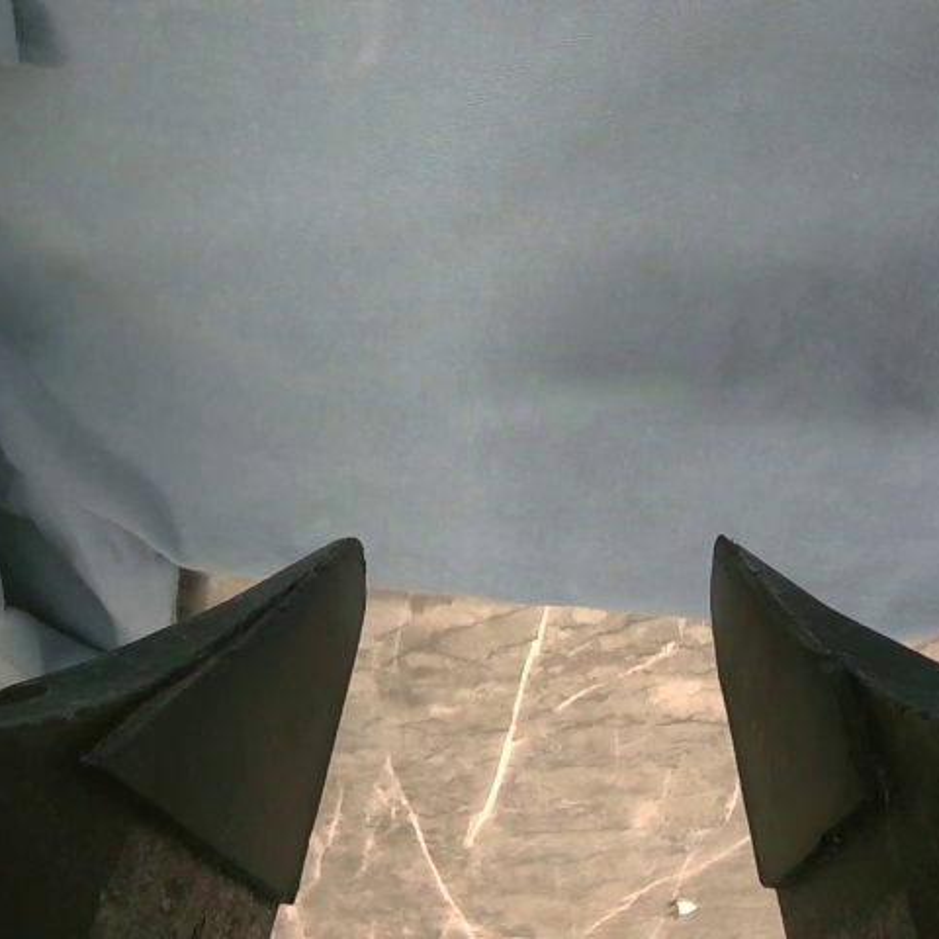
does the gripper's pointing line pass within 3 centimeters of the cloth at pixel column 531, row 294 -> Yes.
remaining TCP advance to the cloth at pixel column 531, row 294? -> 6.8 centimeters.
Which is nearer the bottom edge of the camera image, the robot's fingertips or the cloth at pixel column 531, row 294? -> The robot's fingertips.
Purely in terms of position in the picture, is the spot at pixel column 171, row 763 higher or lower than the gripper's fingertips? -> Lower.
